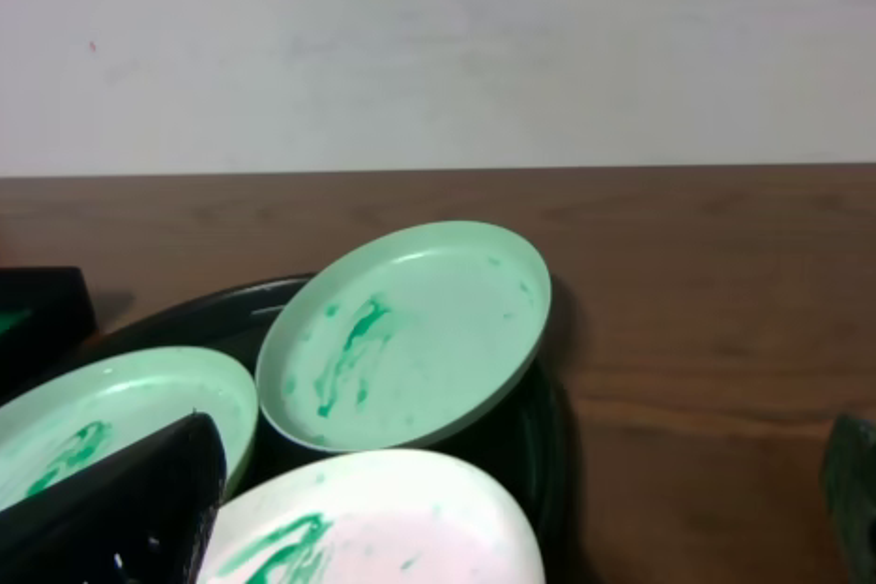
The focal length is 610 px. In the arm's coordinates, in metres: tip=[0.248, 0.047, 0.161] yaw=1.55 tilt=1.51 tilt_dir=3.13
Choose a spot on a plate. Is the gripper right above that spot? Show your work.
Plate: at (72, 422)
Spot straight below the gripper: below the image
Offset right in the image ≈ -0.296 m
Offset up in the image ≈ 0.203 m
Image right, in the arm's axes = (cos(yaw), sin(yaw)) = (cos(1.55), sin(1.55)) = (0.021, 1.000)
Image up, in the arm's axes = (-sin(yaw), cos(yaw)) = (-1.000, 0.021)
Move = offset right × image right + offset up × image up = -0.296 × (0.021, 1.000) + 0.203 × (-1.000, 0.021) = (-0.209, -0.292) m
New position = tip + move = (0.248, 0.047) + (-0.209, -0.292) = (0.039, -0.245) m
Distance to move = √((-0.209)² + (-0.292)²) = 0.359 m
Lined up (within 0.02 m)? 0.359 ≥ 0.02, so no
